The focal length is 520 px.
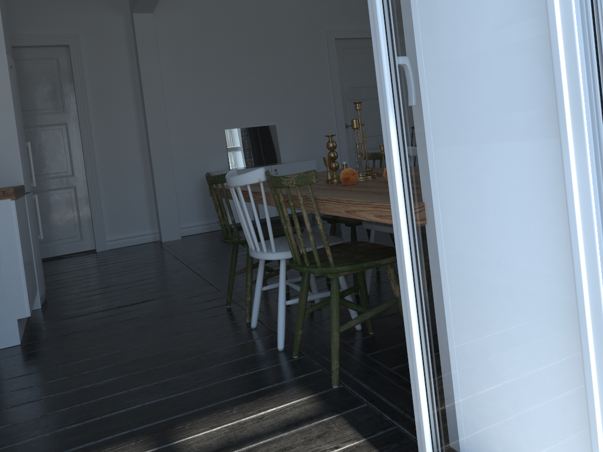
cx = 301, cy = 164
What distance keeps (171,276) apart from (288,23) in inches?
158

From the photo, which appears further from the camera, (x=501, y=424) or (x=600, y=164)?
(x=501, y=424)

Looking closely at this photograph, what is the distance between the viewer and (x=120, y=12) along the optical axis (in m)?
6.05

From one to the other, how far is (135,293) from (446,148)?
1294cm

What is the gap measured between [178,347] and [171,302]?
0.87 meters

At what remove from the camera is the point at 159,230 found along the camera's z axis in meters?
6.07

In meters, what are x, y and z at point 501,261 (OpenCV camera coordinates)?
(5.77, 2.80, 14.97)

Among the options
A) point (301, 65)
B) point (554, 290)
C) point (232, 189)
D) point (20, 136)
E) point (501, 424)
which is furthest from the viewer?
point (554, 290)

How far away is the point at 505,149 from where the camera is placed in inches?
611

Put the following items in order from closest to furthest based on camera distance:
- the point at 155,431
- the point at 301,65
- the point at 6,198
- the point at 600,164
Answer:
the point at 600,164
the point at 155,431
the point at 6,198
the point at 301,65

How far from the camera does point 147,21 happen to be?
19.6 feet

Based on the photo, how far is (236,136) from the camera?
659 centimetres

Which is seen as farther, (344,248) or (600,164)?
(344,248)

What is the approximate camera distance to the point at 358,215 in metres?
1.70

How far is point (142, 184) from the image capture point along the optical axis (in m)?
6.12

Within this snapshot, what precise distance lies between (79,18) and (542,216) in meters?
13.8

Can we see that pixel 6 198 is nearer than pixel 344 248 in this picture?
No

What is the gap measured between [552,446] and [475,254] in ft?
16.7

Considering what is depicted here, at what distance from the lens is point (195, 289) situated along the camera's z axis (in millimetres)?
3680

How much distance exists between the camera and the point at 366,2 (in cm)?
745

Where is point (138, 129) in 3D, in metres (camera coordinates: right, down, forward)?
(-1.92, -0.41, 6.11)

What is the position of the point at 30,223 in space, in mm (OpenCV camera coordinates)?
(-1916, 422, 3664)

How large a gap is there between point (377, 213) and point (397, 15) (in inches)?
603
